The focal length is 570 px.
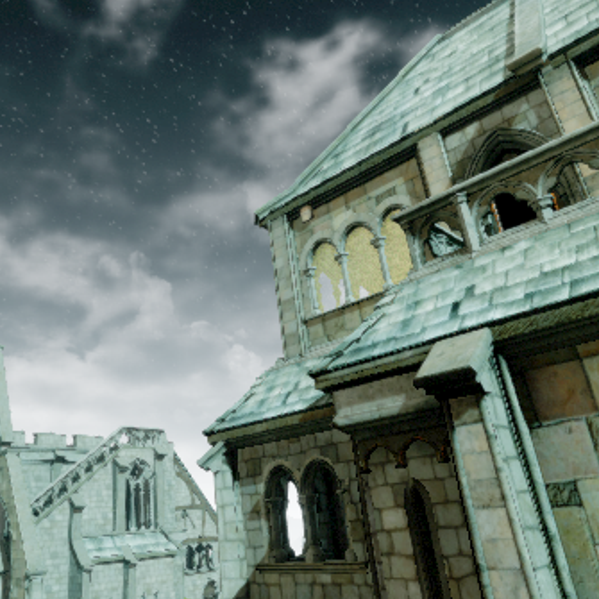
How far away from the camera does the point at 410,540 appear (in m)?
7.90

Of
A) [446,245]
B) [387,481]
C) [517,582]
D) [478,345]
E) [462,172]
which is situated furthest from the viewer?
[462,172]

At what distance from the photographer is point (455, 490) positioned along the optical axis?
25.1 ft

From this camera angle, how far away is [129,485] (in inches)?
1601

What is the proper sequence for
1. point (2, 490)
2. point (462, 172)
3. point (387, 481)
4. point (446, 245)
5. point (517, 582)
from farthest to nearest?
point (2, 490)
point (462, 172)
point (446, 245)
point (387, 481)
point (517, 582)

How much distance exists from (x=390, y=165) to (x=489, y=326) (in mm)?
6780

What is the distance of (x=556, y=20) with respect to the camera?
12585mm

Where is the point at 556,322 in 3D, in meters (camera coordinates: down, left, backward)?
(0.23, -2.83, -6.93)

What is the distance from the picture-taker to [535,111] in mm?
11283

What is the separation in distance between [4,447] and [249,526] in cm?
2444

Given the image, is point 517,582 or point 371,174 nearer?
point 517,582

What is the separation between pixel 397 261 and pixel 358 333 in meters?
8.53

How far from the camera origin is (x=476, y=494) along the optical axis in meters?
6.70

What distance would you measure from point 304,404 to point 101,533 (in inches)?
1131

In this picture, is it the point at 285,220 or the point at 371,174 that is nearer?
the point at 371,174

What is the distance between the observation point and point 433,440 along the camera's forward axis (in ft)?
26.0

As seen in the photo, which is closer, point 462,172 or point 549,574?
point 549,574

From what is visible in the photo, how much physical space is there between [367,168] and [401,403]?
22.8 feet

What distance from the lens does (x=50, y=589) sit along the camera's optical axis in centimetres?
3176

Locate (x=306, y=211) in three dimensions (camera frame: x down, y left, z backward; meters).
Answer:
(-2.25, -0.11, -14.48)

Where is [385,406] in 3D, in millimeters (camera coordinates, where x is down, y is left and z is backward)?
(1442, -1115, -8206)

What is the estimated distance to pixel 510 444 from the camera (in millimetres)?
6916

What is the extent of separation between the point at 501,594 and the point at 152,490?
1426 inches
